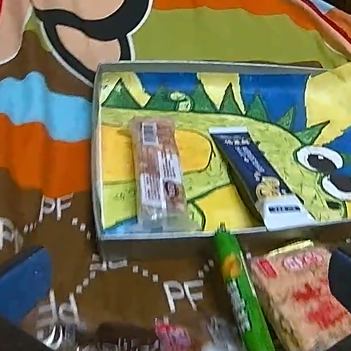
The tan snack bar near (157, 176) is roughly 3.9 cm across.
